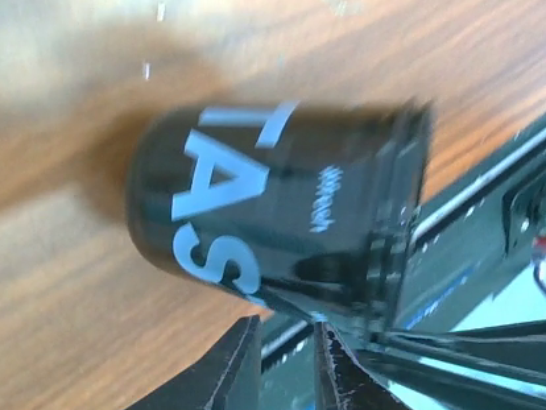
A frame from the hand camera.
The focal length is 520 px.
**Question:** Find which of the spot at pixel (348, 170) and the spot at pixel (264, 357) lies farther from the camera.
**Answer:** The spot at pixel (264, 357)

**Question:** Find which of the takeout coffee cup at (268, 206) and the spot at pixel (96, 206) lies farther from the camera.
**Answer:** The spot at pixel (96, 206)

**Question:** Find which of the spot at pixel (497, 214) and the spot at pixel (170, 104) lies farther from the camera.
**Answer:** The spot at pixel (497, 214)

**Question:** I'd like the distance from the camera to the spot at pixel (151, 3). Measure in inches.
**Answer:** 7.9 inches

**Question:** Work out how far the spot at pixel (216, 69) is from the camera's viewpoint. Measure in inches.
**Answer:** 9.0 inches

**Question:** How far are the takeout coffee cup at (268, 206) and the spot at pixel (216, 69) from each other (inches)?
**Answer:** 3.8 inches

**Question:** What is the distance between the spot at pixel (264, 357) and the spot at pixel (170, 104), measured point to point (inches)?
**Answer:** 6.7 inches

